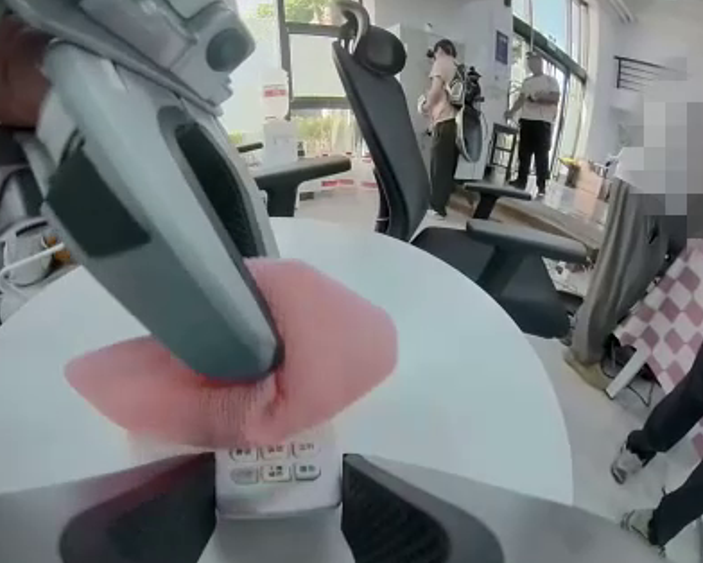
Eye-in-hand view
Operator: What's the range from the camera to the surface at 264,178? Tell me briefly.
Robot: The surface at 264,178 lies at roughly 46.3cm from the camera.
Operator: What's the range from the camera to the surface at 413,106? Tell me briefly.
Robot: The surface at 413,106 lies at roughly 288.7cm from the camera.
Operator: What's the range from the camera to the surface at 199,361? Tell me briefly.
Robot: The surface at 199,361 lies at roughly 8.1cm from the camera.
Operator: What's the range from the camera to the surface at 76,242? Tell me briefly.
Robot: The surface at 76,242 lies at roughly 5.6cm from the camera.
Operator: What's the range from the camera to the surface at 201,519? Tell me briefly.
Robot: The surface at 201,519 lies at roughly 4.8cm from the camera.
